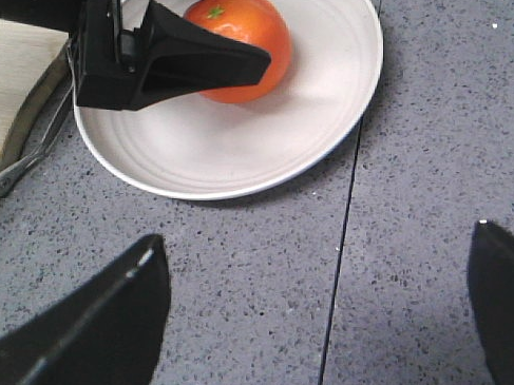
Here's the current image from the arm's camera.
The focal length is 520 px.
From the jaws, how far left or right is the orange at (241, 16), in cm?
4.3 to the left

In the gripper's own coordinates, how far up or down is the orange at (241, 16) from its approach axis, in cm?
2.6 up

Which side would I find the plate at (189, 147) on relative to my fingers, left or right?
left

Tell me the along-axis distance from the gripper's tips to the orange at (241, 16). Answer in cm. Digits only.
19.6

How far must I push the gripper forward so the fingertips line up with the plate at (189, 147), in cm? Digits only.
19.6

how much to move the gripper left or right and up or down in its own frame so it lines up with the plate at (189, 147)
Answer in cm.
7.9 to the left and 5.3 down

